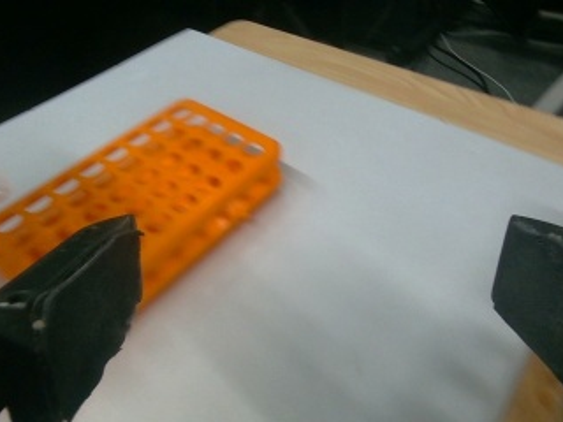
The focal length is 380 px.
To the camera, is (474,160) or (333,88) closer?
(474,160)

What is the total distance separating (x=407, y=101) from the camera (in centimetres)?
42.8

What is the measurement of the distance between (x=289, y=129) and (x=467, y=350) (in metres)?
0.25

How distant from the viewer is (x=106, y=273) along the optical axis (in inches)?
2.76

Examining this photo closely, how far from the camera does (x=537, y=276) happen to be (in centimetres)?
7.7

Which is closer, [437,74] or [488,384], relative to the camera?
[488,384]

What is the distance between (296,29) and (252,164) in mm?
1379

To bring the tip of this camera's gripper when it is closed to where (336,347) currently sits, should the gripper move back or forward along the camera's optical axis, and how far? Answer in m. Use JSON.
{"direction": "forward", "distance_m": 0.123}

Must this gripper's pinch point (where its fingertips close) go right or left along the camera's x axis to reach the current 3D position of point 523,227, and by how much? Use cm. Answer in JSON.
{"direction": "right", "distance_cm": 4.2}

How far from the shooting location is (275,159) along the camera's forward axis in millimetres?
290

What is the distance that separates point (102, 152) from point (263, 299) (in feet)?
0.58

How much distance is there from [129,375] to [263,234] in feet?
0.43

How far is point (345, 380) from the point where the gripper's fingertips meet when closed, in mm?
146

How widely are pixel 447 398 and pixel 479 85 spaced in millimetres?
1547

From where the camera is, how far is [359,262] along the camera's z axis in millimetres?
273

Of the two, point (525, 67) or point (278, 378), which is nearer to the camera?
point (278, 378)

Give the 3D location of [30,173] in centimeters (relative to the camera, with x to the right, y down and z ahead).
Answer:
(-24.9, -3.8, 37.5)

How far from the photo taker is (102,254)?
69 mm

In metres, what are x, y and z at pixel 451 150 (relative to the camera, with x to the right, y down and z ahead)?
(0.151, -0.054, 0.341)

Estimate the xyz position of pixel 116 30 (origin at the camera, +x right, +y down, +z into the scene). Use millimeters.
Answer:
(-442, -485, 1017)

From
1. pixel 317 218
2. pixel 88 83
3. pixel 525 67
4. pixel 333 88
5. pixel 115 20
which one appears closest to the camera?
pixel 317 218

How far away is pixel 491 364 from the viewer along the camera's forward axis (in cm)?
22.0

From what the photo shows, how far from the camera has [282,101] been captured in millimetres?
417

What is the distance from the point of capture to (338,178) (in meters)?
0.33

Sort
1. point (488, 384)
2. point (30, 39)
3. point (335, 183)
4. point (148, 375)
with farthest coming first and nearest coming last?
point (30, 39) → point (335, 183) → point (148, 375) → point (488, 384)

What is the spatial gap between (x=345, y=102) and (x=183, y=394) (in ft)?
1.02

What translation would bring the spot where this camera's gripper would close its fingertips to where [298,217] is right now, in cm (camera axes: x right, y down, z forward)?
(0.6, -0.1, 19.4)
